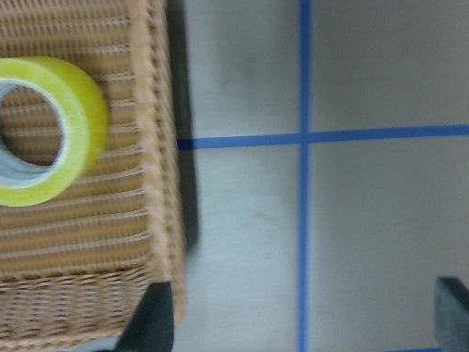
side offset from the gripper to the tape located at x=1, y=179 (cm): left by 21.5
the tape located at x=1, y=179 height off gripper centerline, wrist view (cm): up by 0.7
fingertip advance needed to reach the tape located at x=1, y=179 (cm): 16.8
